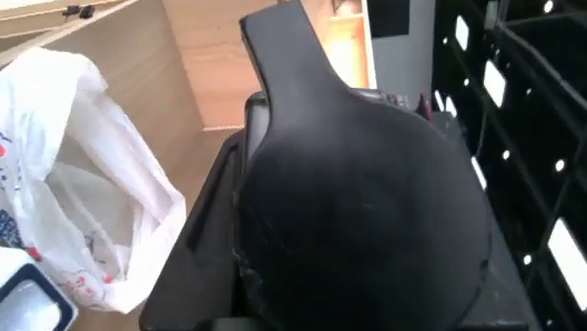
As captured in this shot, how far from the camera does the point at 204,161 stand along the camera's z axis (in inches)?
35.75

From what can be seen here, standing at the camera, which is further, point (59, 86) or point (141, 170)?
point (141, 170)

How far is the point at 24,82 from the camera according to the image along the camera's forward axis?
0.343 meters

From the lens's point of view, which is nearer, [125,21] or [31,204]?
[31,204]

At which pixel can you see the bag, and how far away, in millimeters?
(77, 174), 480 millimeters

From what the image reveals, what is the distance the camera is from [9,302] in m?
0.333

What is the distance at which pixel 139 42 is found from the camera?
0.640 metres

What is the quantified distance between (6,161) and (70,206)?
145mm

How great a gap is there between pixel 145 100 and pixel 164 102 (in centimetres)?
7.0

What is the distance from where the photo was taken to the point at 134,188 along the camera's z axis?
538mm

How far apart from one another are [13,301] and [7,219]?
0.087 meters

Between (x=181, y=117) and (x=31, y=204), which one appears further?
(x=181, y=117)

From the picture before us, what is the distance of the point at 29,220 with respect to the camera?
1.165 ft

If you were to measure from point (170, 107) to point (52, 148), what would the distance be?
43.0 centimetres

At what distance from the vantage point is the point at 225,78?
814 mm

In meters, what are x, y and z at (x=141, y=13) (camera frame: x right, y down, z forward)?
(-0.282, -0.281, 0.647)

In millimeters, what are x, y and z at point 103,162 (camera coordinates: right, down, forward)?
(-276, -4, 507)

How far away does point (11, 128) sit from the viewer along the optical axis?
0.336 m
